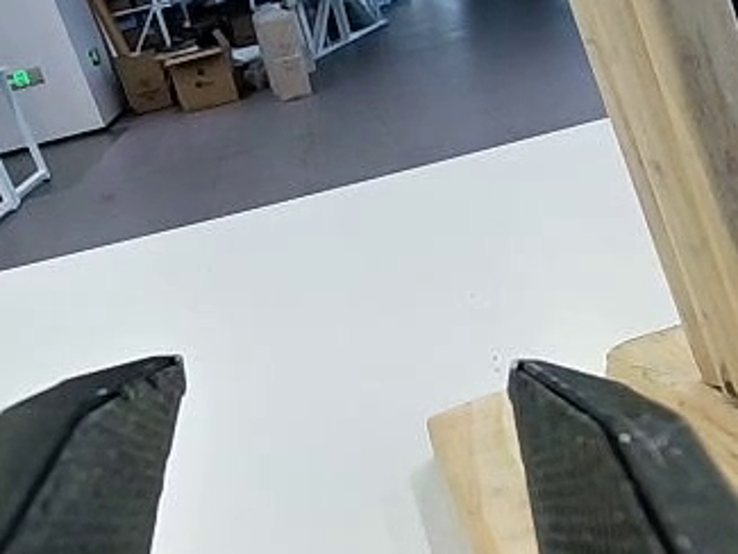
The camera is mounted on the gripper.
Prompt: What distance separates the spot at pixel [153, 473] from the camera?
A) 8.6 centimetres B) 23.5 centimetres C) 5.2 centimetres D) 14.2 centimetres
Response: A)

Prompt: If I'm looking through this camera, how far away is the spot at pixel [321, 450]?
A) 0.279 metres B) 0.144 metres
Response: A)

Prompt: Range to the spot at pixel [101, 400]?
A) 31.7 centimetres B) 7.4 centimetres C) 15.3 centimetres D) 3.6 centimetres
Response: B)

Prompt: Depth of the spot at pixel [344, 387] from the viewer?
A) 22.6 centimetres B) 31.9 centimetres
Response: B)

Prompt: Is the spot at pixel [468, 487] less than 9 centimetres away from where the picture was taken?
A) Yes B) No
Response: B)

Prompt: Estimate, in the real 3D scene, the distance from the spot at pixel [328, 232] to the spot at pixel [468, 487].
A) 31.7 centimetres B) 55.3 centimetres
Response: A)

